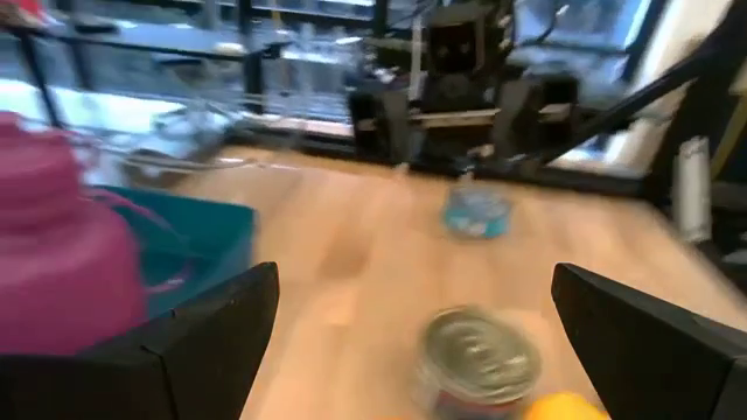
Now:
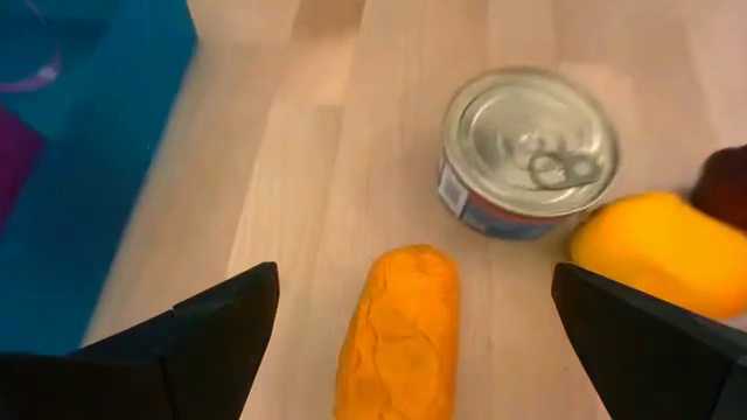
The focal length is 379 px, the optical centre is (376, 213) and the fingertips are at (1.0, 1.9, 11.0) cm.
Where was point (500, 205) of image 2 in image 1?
[460, 396]
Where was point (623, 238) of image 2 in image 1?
out of view
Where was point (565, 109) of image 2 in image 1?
[500, 335]
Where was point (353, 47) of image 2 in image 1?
[355, 289]
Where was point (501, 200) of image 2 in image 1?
[460, 392]
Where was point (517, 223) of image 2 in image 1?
[474, 412]
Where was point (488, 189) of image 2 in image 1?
[451, 385]
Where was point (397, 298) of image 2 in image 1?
out of view
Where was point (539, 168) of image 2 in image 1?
[485, 371]
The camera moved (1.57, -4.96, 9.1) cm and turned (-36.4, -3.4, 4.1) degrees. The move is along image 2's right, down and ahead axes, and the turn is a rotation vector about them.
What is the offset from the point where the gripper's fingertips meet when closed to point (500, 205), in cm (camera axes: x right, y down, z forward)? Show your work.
In image 1: (460, 396)
Lens distortion: small
With the camera's turn undone = (460, 396) rotated by (36.4, 3.4, -4.1) degrees = (480, 136)
Disparity in y = 136 - 205 = -69 px
Pixels from centre = 136 - 213 = -77 px
Depth = (focal length * move down - pixels from centre * move ahead) / disparity = (379 * (-4.96) - (-77) * 9.1) / (-69) = (-1879.84 - (-700.7)) / (-69) = -1179.14 / (-69) = 17.1 cm
Right of the camera = (x - centre x) * depth / focal length = (500 - 376) * 17.1 / 379 = 5.6 cm
Down from the camera = (y - centre y) * depth / focal length = (205 - 213) * 17.1 / 379 = -0.4 cm
Offset = (right, down, depth) - fingertips = (5.6, -0.4, 17.1) - (1.0, 1.9, 11.0) = (4.6, -2.3, 6.1) cm
Is that point where the fingertips would close? no
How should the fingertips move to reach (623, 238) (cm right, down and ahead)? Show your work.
In image 1: out of view, so can't triangulate
Depth ~ 17.0 cm
Right of the camera = (x - centre x) * depth / focal length = (623 - 376) * 17.0 / 379 = 11.1 cm
Down from the camera = (y - centre y) * depth / focal length = (238 - 213) * 17.0 / 379 = 1.1 cm
Offset = (right, down, depth) - fingertips = (11.1, 1.1, 17.0) - (1.0, 1.9, 11.0) = (10.1, -0.8, 6.0) cm
Is that point where the fingertips would close? no
